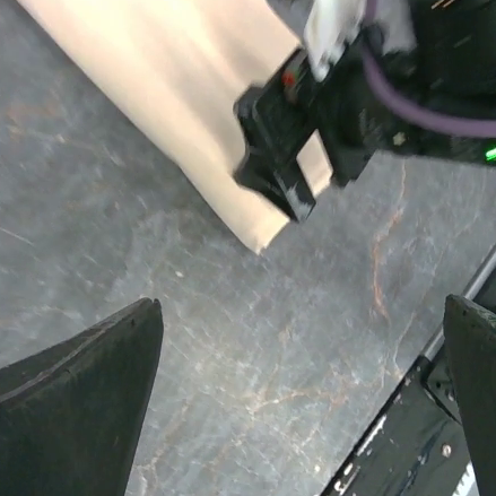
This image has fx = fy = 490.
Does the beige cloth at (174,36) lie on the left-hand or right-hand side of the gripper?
Left for the beige cloth at (174,36).
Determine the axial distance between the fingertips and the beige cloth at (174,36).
312 mm more.
